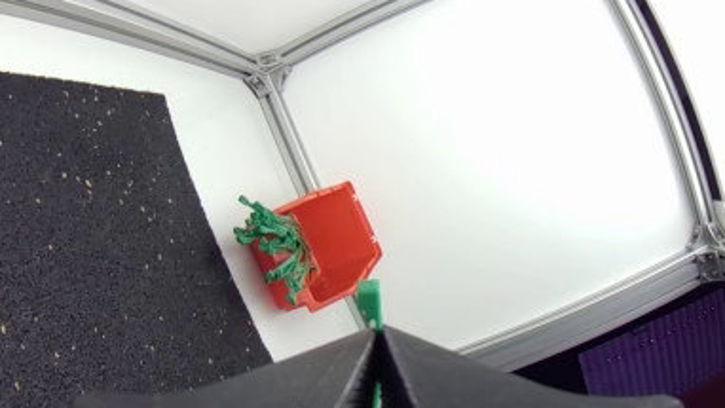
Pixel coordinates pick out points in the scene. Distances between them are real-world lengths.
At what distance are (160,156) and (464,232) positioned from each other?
578 mm

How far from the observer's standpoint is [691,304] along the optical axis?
2.07 metres

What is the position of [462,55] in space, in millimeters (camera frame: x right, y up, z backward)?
(192, 290, -789)

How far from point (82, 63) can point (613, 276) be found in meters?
0.96

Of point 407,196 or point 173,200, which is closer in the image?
point 173,200

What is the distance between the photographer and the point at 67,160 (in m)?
0.32

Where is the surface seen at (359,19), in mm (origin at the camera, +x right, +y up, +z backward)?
(-8, 363, -795)

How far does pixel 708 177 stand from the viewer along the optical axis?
677 mm

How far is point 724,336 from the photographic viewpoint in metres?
2.02

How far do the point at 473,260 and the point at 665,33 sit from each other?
1.961 ft

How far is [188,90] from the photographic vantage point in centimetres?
59.9

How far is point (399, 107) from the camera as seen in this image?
0.83m

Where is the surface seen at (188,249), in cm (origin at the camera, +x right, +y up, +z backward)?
(-19.0, -4.9, -44.3)

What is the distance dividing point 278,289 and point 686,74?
2.643ft

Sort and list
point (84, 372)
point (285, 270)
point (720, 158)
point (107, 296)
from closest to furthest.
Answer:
1. point (84, 372)
2. point (107, 296)
3. point (285, 270)
4. point (720, 158)

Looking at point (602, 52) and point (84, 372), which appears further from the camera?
point (602, 52)

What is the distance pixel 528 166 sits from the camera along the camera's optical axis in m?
0.78

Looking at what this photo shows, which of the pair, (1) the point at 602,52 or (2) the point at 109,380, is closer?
(2) the point at 109,380

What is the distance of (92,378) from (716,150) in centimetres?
96.2

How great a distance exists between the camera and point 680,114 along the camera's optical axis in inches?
26.61

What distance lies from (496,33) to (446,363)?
32.43 inches

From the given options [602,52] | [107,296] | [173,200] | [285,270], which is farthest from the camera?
[602,52]

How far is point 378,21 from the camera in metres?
0.81
